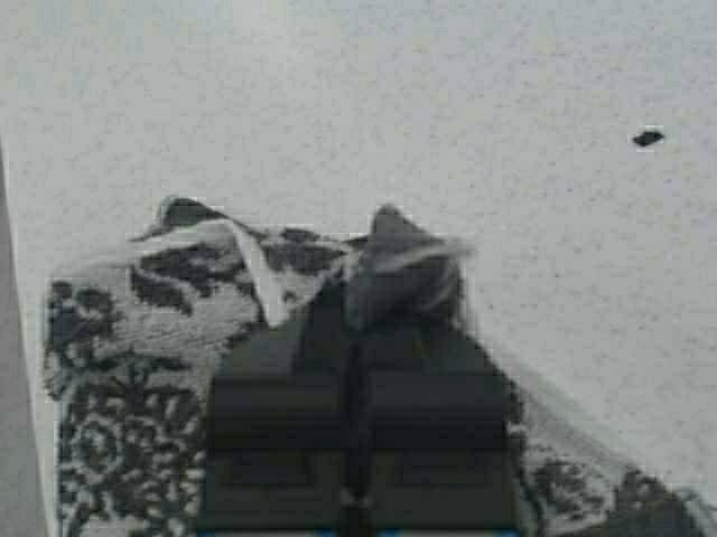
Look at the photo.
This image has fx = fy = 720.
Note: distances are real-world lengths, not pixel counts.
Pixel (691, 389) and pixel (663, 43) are 14.0 cm apart.
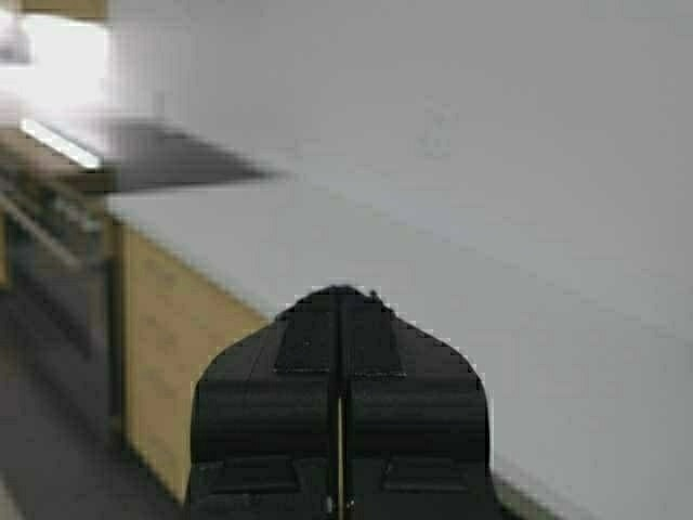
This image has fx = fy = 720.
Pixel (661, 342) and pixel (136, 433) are 122.5 cm apart.
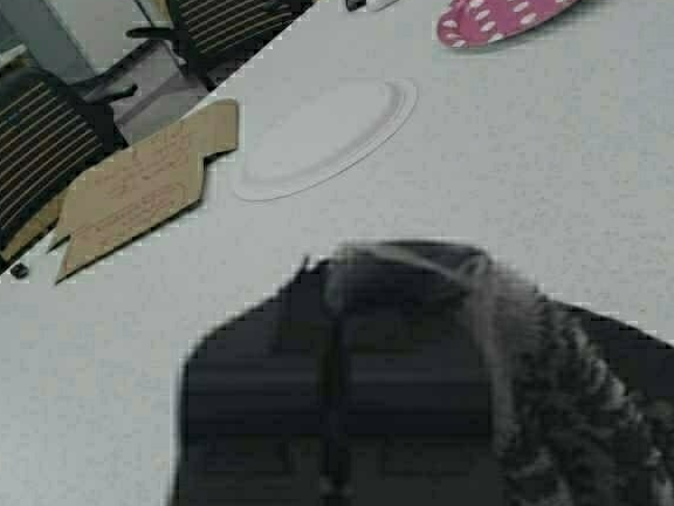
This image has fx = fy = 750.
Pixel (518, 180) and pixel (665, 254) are 13.7 cm apart.
